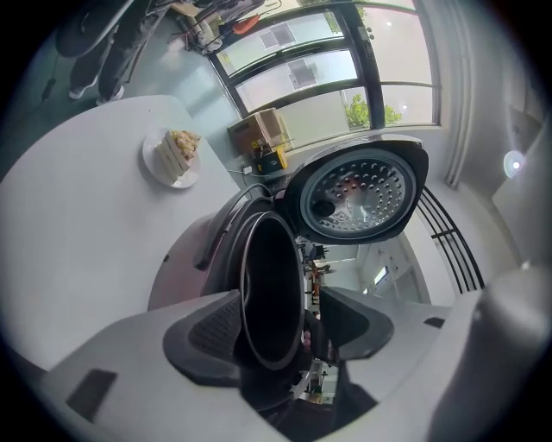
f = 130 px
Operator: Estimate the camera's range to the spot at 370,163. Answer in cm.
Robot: 16.3
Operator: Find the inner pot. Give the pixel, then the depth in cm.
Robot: 271,293, 27.4 cm
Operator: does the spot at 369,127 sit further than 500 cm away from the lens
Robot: No.
